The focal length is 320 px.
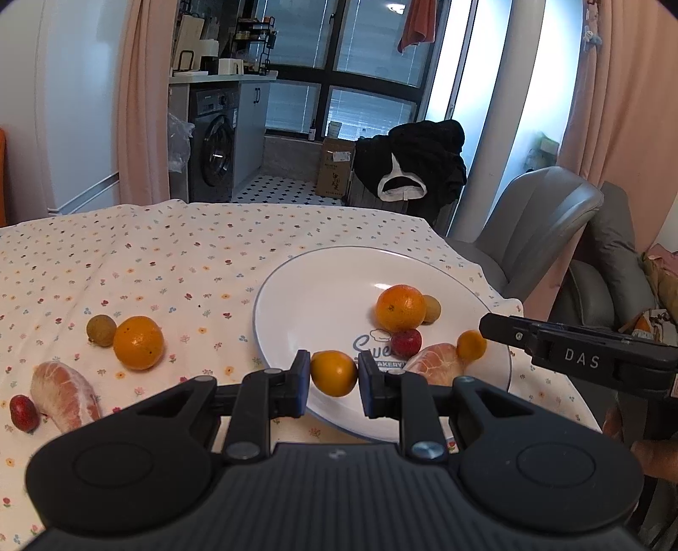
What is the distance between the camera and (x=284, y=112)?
245.4 cm

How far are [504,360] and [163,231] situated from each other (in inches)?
15.74

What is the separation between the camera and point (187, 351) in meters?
0.222

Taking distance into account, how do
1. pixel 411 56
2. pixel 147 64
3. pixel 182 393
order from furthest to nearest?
1. pixel 411 56
2. pixel 147 64
3. pixel 182 393

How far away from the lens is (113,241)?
0.307 meters

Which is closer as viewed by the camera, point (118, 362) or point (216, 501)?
point (216, 501)

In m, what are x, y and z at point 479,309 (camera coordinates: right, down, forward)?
(0.134, 0.024, 0.275)

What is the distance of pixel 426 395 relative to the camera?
0.086m

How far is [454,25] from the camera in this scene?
1.511 m

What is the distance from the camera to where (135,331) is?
0.188m

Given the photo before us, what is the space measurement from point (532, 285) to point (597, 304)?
0.416 m

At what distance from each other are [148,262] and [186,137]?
120.6cm

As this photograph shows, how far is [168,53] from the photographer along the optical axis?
2.641ft

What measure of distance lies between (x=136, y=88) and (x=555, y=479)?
1259 mm

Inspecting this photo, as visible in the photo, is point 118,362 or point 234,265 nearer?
point 118,362

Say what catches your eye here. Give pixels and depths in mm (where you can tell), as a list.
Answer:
- flowered tablecloth [170,254]: 316 mm
- small red fruit [406,343]: 243 mm
- round brownish fruit [431,308]: 279 mm
- peeled segment [64,394]
- plate [271,297]: 242 mm

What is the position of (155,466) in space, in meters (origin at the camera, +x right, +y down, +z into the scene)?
(-0.037, 0.037, 0.048)

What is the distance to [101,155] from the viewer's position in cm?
77.3
